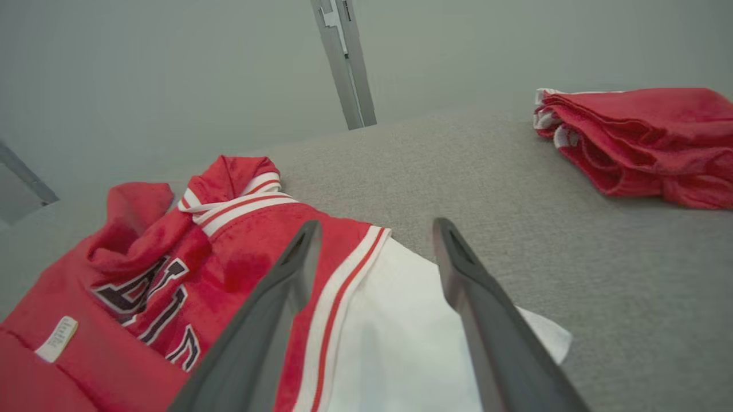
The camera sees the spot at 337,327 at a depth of 6.3 inches.
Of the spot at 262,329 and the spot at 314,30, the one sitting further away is the spot at 314,30.
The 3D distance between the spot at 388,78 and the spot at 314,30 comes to 7.3 inches.
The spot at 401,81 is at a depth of 25.2 inches.
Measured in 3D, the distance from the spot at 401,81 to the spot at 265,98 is 12.6 inches.
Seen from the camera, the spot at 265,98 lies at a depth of 26.1 inches.
